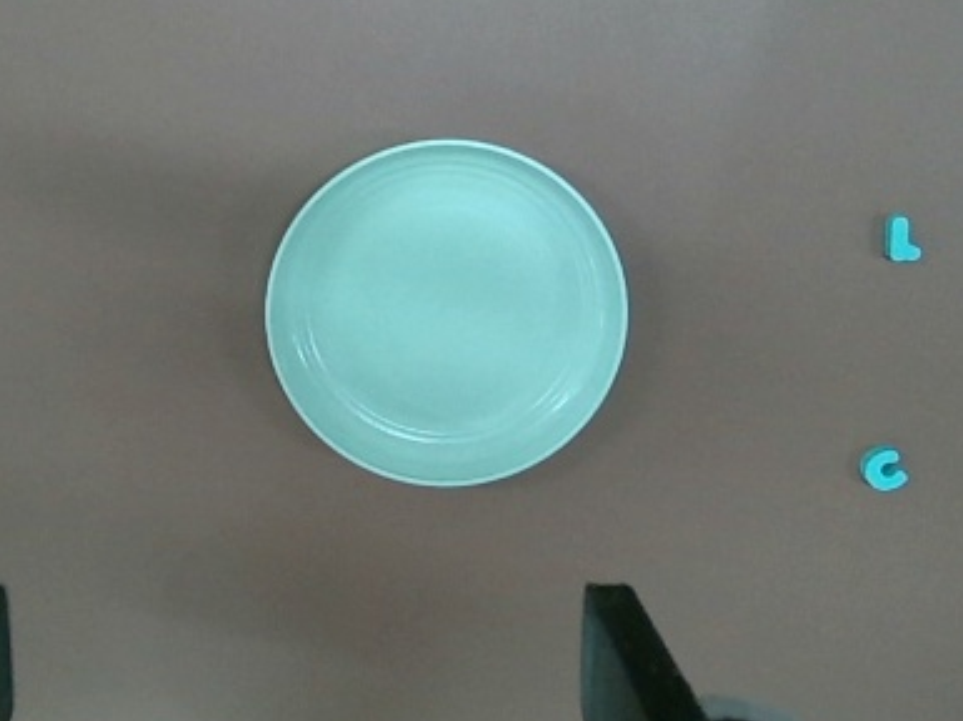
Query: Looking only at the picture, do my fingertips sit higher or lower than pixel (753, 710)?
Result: Higher
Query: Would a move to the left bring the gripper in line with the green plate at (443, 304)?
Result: No
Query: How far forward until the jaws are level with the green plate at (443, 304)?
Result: 387 millimetres
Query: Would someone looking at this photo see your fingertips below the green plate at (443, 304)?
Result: Yes
